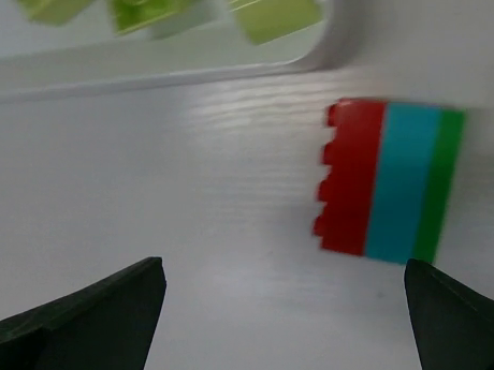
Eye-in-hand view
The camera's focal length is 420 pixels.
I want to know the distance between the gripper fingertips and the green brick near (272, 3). Distance is 107 millimetres.
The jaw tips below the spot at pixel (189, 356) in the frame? No.
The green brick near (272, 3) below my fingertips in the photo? No.
